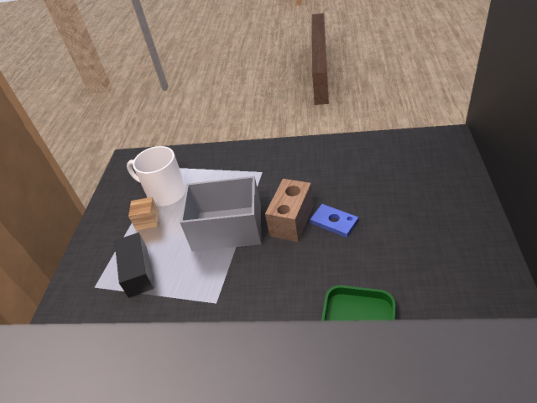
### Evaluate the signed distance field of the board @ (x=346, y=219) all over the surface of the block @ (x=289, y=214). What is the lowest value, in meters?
0.008m.

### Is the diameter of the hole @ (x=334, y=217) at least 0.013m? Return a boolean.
True

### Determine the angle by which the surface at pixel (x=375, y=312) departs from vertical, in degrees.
90 deg.

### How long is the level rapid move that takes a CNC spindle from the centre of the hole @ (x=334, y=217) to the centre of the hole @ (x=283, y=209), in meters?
0.091m.

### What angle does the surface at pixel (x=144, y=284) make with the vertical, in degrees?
0 deg.

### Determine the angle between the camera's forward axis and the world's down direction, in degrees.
46 deg.

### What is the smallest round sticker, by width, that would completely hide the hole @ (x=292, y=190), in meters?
0.028m.

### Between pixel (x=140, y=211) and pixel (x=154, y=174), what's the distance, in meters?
0.079m.

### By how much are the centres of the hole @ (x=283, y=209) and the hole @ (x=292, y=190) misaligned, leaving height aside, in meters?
0.049m.

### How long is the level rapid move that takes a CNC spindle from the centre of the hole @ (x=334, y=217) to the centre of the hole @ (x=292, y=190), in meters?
0.078m.

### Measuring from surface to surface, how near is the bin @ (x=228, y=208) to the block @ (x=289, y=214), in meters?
0.016m.

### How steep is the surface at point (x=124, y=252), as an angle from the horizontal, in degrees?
0 deg.

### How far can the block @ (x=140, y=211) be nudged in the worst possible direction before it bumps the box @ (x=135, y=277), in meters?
0.050m.

